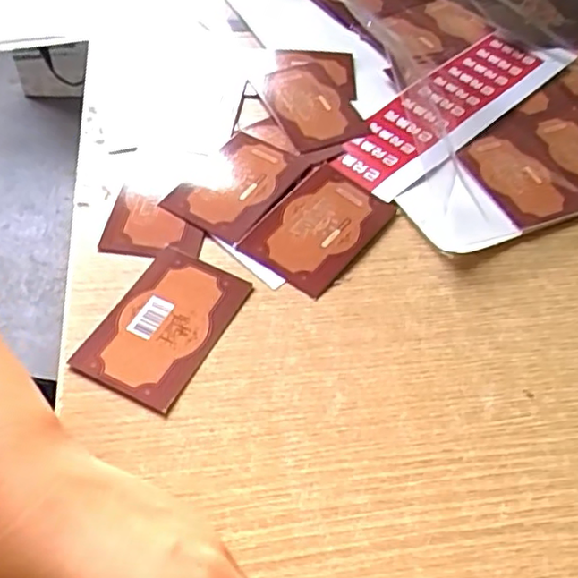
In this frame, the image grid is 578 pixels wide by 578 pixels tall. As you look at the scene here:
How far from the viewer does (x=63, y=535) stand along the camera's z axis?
0.18 m

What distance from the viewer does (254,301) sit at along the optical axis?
12.93 inches

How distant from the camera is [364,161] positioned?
1.304 ft

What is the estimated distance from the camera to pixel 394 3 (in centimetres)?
51.6

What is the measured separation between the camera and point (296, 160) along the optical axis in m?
0.40

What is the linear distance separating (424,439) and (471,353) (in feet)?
0.18

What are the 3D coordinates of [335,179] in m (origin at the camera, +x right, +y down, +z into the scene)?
(0.028, -0.066, 0.381)

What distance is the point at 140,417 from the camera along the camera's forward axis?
286mm

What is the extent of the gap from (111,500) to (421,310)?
0.620 feet

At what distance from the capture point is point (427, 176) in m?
0.39

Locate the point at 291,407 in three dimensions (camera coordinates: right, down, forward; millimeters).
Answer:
(1, 54, 291)

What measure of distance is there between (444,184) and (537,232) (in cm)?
6.1

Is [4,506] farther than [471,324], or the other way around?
[471,324]

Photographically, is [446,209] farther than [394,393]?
Yes

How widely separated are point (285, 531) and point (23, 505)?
0.11m

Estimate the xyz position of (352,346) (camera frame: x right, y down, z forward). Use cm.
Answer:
(3.1, 2.9, 31.4)

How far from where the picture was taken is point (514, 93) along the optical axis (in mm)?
446

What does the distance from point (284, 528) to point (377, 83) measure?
1.066ft

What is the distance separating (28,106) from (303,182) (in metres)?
1.60

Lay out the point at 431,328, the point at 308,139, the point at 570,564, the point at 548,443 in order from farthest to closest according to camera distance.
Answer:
the point at 308,139 > the point at 431,328 > the point at 548,443 > the point at 570,564

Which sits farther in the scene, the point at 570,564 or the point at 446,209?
the point at 446,209

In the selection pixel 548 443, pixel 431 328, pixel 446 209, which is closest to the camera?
pixel 548 443

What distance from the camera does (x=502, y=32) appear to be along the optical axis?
1.595 feet
